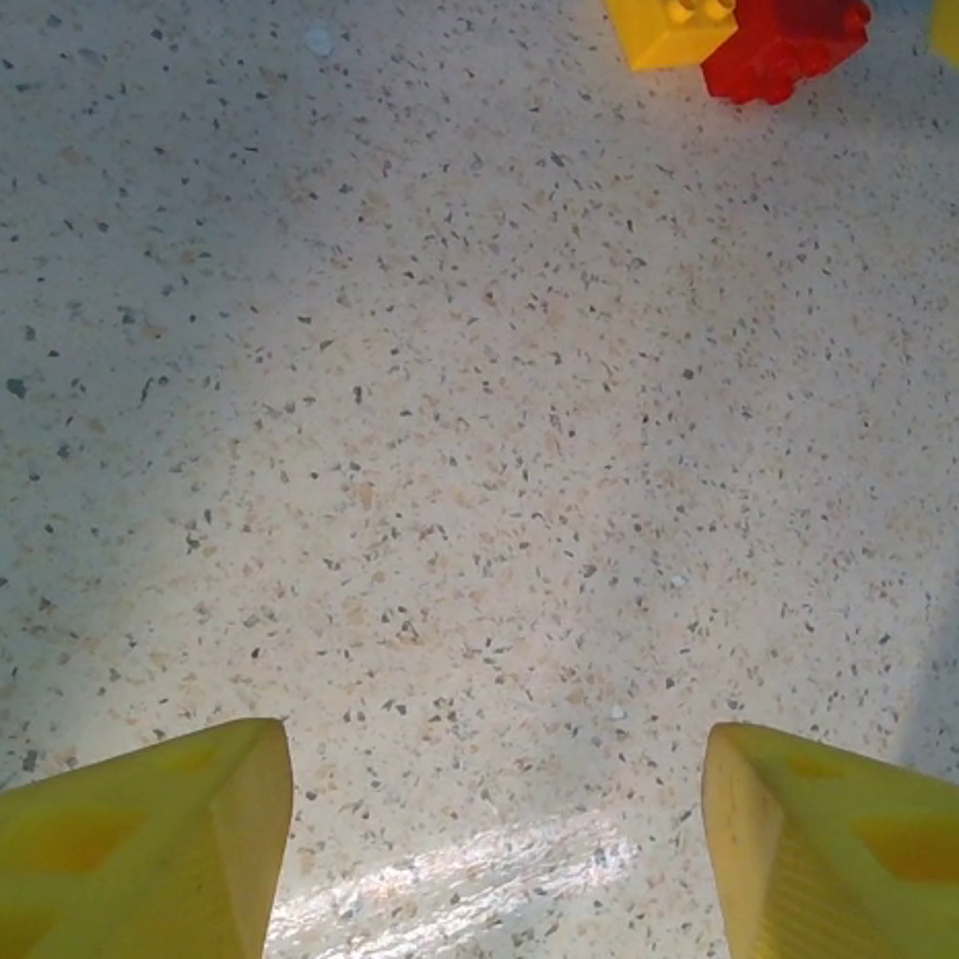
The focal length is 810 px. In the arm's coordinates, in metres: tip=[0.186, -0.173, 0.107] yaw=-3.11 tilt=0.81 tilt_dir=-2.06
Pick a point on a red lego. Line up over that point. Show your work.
Red lego: pixel (799, 23)
Where the gripper would land: (293, 704)
Error right in the image ~ 0.134 m
Error up in the image ~ 0.201 m
Image right, in the arm's axes = (cos(yaw), sin(yaw)) = (cos(-3.11), sin(-3.11)) = (-1.000, -0.032)
Image up, in the arm's axes = (-sin(yaw), cos(yaw)) = (0.032, -1.000)
Move = error right * image right + error up * image up = 0.134 * (-1.000, -0.032) + 0.201 * (0.032, -1.000) = (-0.128, -0.205) m
Target = tip + move = (0.186, -0.173) + (-0.128, -0.205) = (0.058, -0.378) m
Distance to move = sqrt((-0.128)**2 + (-0.205)**2) = 0.242 m
Lined up before the move (within 0.02 m)? 0.242 >= 0.02, so no
